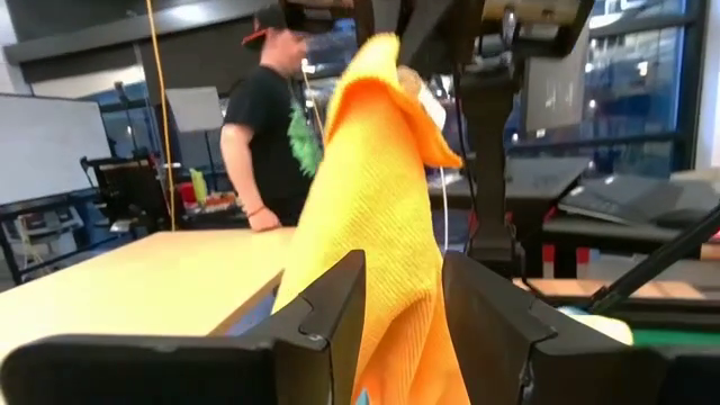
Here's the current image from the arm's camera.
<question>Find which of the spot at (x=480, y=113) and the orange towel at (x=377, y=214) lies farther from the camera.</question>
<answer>It's the spot at (x=480, y=113).</answer>
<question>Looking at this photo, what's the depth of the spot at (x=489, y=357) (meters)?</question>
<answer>About 0.074 m.</answer>
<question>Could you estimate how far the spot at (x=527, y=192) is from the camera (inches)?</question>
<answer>I'd estimate 35.3 in.</answer>
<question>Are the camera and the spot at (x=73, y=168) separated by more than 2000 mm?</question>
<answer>yes</answer>
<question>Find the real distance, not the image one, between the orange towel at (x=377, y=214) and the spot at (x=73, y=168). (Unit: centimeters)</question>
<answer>Roughly 442.0 cm.</answer>
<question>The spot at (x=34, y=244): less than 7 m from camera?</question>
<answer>yes</answer>
